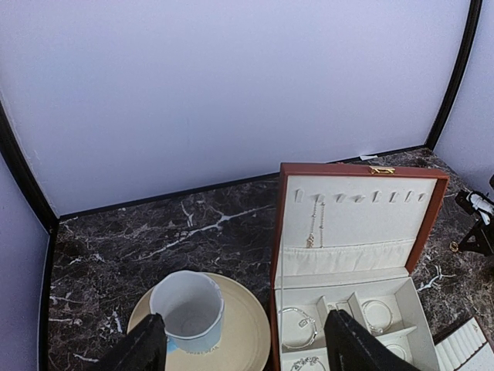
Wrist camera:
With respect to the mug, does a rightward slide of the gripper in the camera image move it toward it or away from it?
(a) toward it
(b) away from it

(b) away from it

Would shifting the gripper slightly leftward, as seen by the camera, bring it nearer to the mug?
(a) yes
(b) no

(a) yes

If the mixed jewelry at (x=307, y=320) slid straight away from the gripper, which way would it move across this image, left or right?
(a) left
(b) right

(b) right

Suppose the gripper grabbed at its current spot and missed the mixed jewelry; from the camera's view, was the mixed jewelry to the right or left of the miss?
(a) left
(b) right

(b) right

